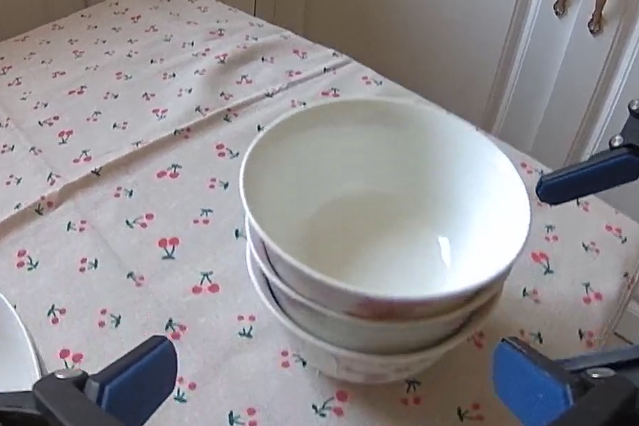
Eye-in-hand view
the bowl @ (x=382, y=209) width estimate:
11 centimeters
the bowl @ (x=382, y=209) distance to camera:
24 centimeters
